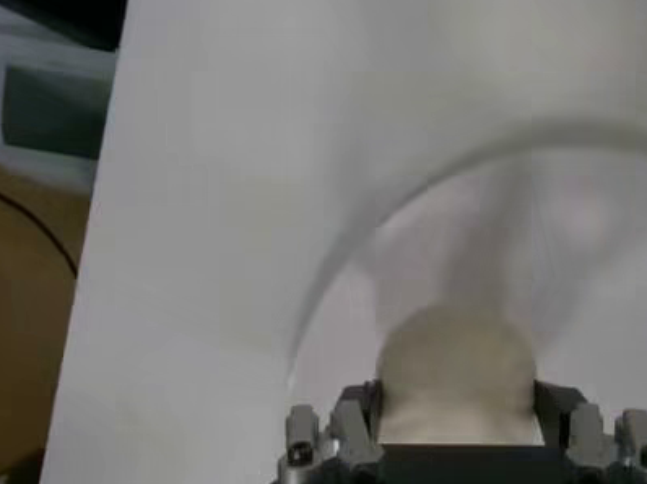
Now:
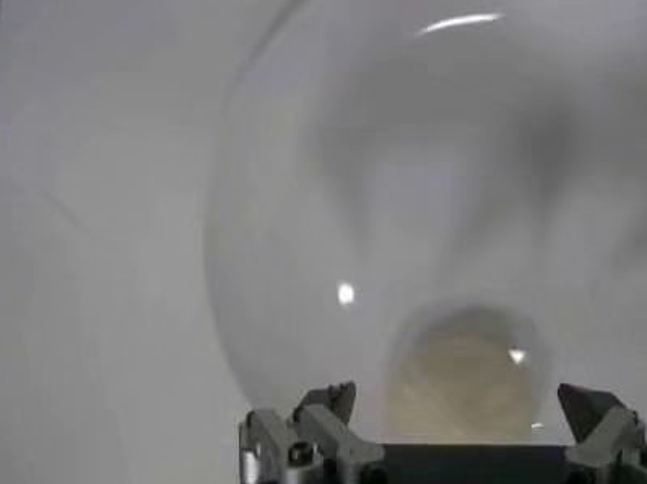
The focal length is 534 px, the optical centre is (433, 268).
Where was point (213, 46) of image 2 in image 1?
[285, 256]
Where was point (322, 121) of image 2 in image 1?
[392, 323]
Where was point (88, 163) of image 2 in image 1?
[164, 371]
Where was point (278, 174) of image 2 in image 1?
[351, 376]
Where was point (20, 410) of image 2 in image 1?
out of view
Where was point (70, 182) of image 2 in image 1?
[146, 390]
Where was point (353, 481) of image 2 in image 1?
on the gripper
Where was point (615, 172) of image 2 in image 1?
out of view
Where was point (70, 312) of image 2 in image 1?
out of view
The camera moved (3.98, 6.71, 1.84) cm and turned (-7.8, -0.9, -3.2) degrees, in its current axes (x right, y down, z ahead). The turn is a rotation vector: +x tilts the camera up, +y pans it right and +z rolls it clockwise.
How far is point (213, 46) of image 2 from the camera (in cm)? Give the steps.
Same point in image 1: (285, 256)
Lens distortion: small
Corrected for the turn = (285, 256) rotated by (7.8, 0.9, 3.2) degrees = (295, 175)
Parallax in y = 175 − 46 = 129 px
Pixels from centre = 175 − 268 = -93 px
Depth = (focal length × move down − pixels from centre × move ahead) / parallax = (534 × 6.71 − (-93) × 1.84) / 129 = (3583.14 − (-171.12)) / 129 = 3754.26 / 129 = 29.1 cm
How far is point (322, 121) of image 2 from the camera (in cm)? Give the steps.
Same point in image 1: (392, 323)
Lens distortion: small
Corrected for the turn = (392, 323) rotated by (7.8, 0.9, 3.2) degrees = (400, 248)
Parallax in y = 248 − 121 = 127 px
Pixels from centre = 248 − 268 = -20 px
Depth = (focal length × move down − pixels from centre × move ahead) / parallax = (534 × 6.71 − (-20) × 1.84) / 127 = (3583.14 − (-36.8)) / 127 = 3619.94 / 127 = 28.5 cm
